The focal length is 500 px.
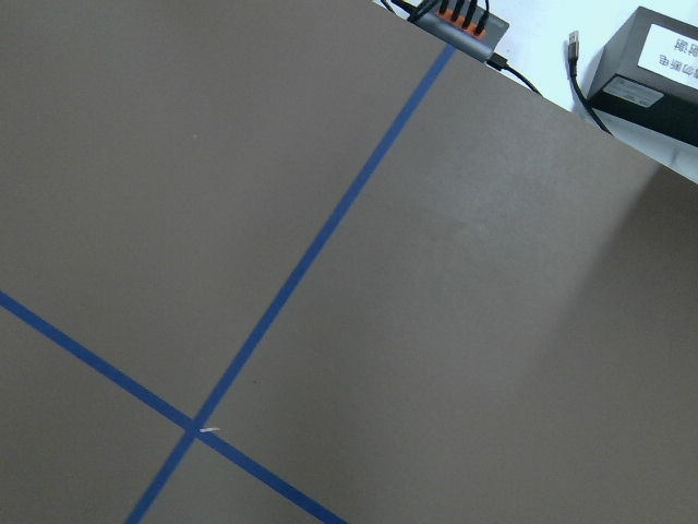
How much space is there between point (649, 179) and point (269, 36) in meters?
0.35

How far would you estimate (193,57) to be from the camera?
17.48 inches

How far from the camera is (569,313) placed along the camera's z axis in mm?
414

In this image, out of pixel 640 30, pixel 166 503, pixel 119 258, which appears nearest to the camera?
pixel 166 503

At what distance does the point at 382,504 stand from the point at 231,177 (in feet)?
0.96

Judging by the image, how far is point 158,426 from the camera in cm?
40.3

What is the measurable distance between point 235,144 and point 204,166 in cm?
3.2

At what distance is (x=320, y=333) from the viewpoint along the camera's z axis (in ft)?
1.35

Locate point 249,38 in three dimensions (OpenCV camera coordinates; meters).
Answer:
(-0.089, -0.196, 0.446)

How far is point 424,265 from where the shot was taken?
419mm

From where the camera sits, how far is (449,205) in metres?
0.43

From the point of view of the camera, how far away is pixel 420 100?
1.438 feet

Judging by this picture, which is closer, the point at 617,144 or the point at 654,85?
the point at 617,144

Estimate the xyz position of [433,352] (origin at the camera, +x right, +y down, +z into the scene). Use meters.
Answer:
(0.068, 0.075, 0.410)

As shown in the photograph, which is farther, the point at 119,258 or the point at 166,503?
the point at 119,258

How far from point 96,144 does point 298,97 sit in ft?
0.58

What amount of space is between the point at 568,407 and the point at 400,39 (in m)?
0.34

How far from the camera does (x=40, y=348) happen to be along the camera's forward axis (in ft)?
1.35

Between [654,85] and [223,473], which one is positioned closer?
[223,473]

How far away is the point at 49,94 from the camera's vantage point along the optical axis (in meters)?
0.44

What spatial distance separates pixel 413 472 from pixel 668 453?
203 mm

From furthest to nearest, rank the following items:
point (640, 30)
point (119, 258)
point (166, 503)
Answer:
point (640, 30), point (119, 258), point (166, 503)

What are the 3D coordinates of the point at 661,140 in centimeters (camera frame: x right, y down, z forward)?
(33.3, -12.9, 53.9)
